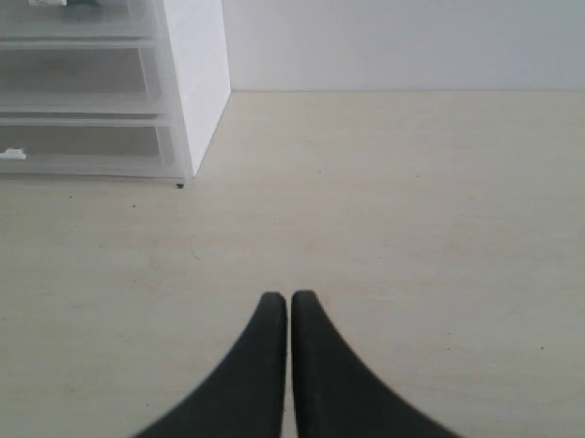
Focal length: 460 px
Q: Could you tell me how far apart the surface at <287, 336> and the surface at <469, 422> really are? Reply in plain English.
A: 0.227 m
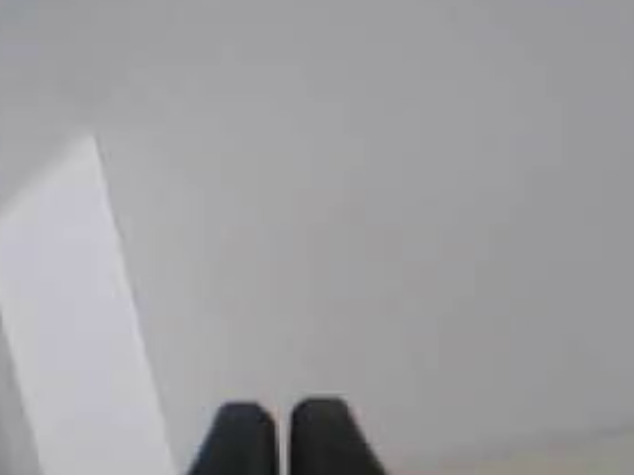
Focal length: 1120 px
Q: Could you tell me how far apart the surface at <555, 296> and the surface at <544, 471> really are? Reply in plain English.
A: 0.108 m
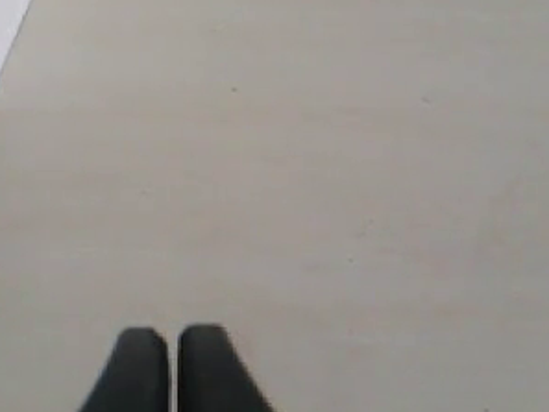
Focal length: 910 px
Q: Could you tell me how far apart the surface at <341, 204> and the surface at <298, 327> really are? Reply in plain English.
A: 0.081 m
